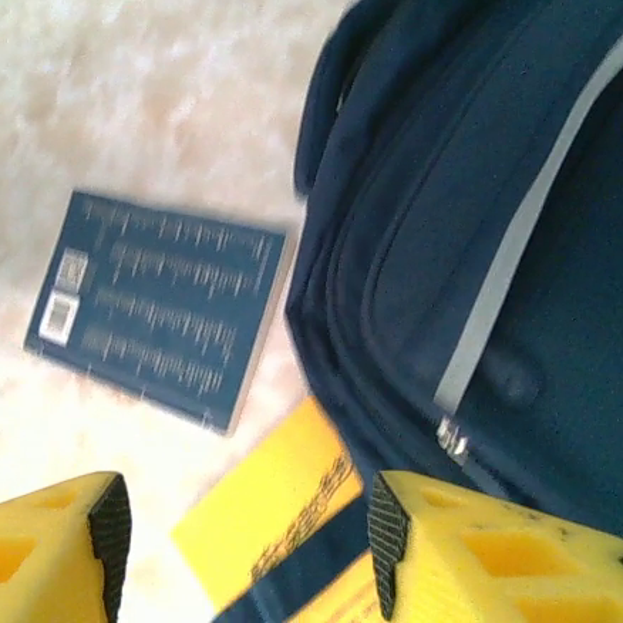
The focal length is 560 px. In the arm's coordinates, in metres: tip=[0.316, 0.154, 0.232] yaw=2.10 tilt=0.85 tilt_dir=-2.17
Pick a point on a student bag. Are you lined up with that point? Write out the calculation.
Student bag: pixel (532, 225)
Spot straight below the gripper: (438, 472)
Offset right in the image ≈ 0.054 m
Offset up in the image ≈ 0.087 m
Image right, in the arm's axes = (cos(yaw), sin(yaw)) = (cos(2.10), sin(2.10)) = (-0.505, 0.863)
Image up, in the arm's axes = (-sin(yaw), cos(yaw)) = (-0.863, -0.505)
Move = offset right * image right + offset up * image up = 0.054 * (-0.505, 0.863) + 0.087 * (-0.863, -0.505) = (-0.102, 0.003) m
New position = tip + move = (0.316, 0.154) + (-0.102, 0.003) = (0.214, 0.157) m
Distance to move = sqrt((-0.102)^2 + 0.003^2) = 0.102 m
Lined up (within 0.02 m)? 0.102 >= 0.02, so no
